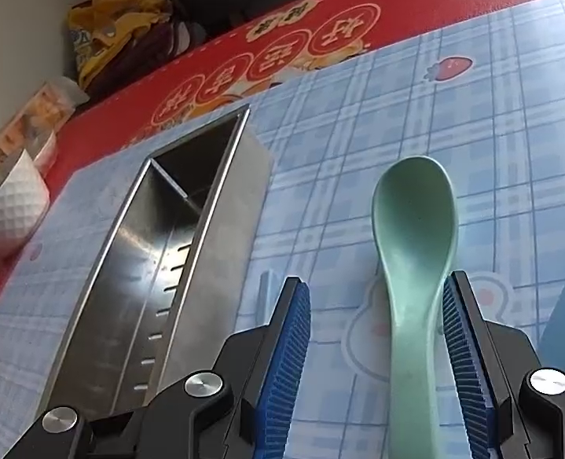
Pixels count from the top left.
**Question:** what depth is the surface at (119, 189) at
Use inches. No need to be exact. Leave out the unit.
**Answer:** 18

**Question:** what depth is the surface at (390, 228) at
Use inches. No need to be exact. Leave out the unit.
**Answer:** 8

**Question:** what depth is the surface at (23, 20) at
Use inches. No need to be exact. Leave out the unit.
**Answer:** 37

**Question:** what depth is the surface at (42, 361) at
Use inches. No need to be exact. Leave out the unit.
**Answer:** 13

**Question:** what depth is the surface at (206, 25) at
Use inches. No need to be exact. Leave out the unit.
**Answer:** 40

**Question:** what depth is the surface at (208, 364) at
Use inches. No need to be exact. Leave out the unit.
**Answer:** 8

